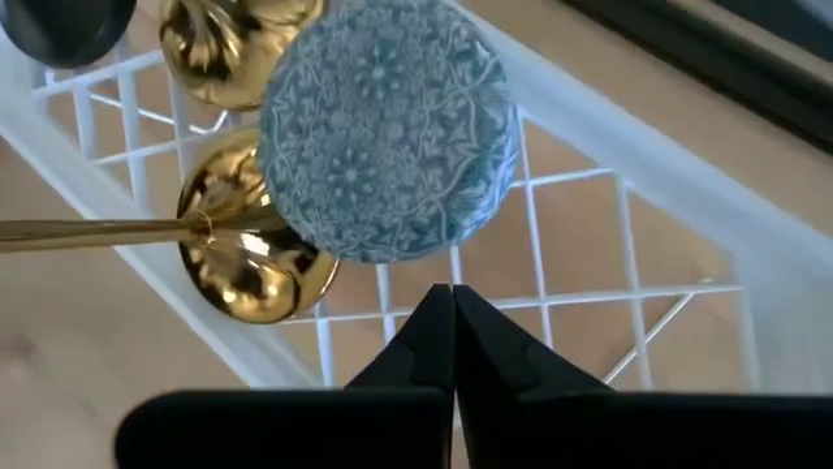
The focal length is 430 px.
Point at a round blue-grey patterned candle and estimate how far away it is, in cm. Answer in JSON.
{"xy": [392, 125], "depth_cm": 9.1}
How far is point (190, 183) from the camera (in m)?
0.145
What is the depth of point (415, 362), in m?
0.066
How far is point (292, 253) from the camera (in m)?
0.135
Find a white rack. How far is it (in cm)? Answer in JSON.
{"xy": [782, 253], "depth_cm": 10.2}
